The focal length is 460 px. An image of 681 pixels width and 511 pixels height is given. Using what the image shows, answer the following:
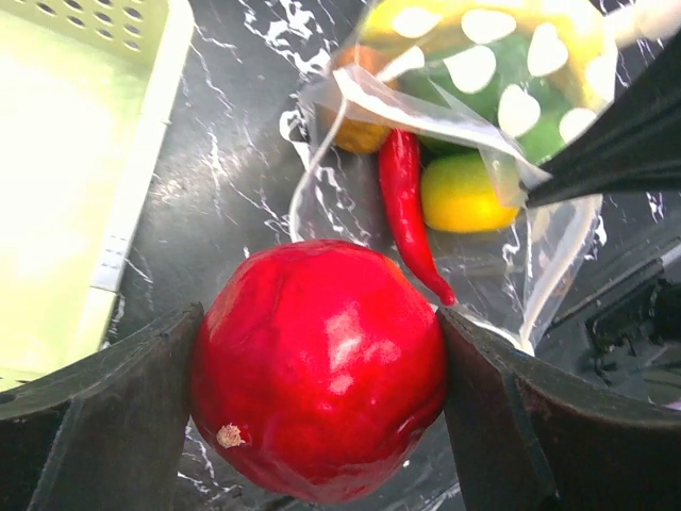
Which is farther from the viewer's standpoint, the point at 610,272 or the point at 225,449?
the point at 610,272

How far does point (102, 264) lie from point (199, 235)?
0.331ft

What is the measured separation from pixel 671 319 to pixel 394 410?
1.489ft

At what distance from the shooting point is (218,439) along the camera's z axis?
0.354 feet

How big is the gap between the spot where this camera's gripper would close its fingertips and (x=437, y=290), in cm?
17.3

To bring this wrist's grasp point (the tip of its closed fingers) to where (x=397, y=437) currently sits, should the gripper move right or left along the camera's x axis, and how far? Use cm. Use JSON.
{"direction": "right", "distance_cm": 2.1}

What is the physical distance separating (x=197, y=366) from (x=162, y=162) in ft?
0.664

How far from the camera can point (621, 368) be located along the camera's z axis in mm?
450

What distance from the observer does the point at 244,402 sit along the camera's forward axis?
10.2 cm

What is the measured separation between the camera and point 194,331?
0.436 feet

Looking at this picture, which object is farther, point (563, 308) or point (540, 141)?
point (563, 308)

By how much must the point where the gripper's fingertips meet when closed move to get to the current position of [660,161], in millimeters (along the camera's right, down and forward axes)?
(117, -51, 10)

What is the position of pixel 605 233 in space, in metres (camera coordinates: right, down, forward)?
(0.259, -0.021, 0.455)

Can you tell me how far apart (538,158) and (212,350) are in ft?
0.694

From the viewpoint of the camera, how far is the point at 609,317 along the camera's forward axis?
1.463ft

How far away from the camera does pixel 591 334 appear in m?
0.441

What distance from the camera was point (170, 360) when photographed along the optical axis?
0.370 feet

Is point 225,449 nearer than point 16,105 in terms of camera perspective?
Yes

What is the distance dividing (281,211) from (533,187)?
0.166 meters

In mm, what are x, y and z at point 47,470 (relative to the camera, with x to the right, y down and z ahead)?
(-42, 30, 63)

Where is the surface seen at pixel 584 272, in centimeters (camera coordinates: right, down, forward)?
(23.2, 1.6, 44.2)

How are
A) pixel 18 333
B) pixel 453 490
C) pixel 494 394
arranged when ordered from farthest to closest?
pixel 453 490 > pixel 18 333 > pixel 494 394

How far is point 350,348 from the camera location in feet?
0.336

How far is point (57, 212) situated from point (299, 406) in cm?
22.8

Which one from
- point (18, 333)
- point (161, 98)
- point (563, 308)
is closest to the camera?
point (161, 98)

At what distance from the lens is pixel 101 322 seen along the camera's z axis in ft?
0.628

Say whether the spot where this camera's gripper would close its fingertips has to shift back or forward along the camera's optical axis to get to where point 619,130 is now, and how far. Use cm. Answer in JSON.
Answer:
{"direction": "forward", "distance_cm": 2.1}
